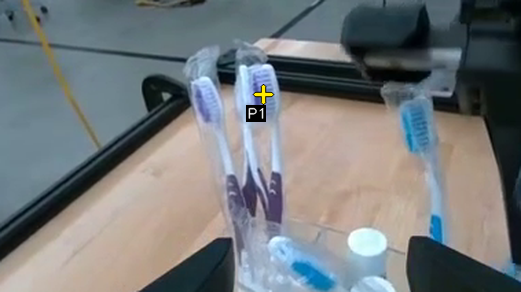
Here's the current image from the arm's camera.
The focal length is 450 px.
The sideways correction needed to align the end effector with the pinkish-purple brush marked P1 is 0.7 in to the left.
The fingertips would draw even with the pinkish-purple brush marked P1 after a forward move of 6.2 in.
